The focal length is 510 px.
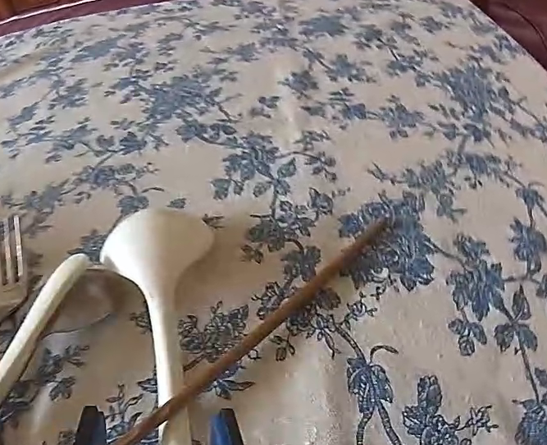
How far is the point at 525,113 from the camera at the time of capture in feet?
1.134

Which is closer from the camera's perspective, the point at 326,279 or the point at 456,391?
the point at 456,391

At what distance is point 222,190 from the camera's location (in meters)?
0.283

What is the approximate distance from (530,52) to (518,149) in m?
0.495

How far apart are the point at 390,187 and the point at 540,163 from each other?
11.5 cm

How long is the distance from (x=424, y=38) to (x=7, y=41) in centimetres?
50.4

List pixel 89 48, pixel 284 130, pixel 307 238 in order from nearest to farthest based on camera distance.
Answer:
pixel 307 238
pixel 284 130
pixel 89 48

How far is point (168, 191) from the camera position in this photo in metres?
0.284

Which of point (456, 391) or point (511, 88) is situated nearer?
point (456, 391)

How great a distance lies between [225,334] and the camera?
0.208 meters

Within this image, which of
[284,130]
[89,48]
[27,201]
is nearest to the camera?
[27,201]

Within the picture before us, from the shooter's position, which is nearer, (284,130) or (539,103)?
(284,130)

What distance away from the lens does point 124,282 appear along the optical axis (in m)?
0.232

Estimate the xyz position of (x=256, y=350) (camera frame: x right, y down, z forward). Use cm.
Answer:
(-0.6, 5.1, 20.1)

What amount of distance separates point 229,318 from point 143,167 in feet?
0.441

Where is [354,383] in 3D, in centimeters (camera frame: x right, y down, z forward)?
(3.3, 6.0, 18.8)

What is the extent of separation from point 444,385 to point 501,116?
9.24 inches

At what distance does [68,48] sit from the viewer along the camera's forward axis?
1.658ft

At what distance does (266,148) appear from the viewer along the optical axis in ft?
1.026

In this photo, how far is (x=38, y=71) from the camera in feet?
1.527

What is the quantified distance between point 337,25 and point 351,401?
404 millimetres

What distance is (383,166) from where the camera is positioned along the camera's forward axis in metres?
0.294

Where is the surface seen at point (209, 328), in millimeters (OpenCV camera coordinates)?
(-27, 45, 210)
